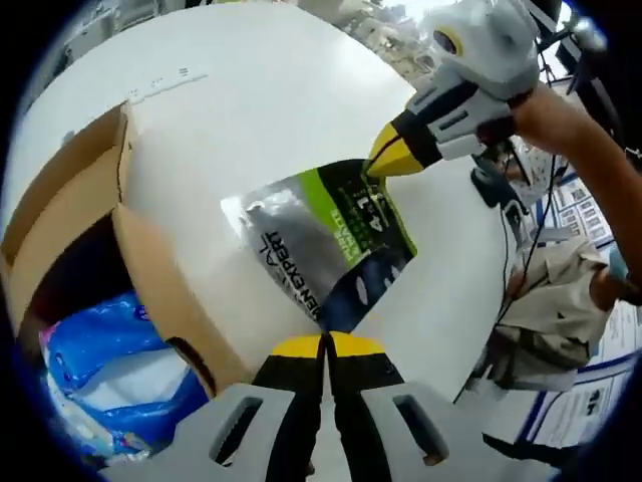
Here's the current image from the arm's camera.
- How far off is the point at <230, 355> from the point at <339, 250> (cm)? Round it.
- Approx. 12 cm.
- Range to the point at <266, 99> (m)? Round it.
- Approx. 0.21 m.
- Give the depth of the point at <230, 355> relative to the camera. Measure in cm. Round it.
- Approx. 13 cm.
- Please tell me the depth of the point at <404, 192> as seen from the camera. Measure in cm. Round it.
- Approx. 25 cm.
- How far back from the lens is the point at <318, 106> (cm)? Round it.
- Approx. 24 cm.
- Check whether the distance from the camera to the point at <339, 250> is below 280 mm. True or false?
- True.
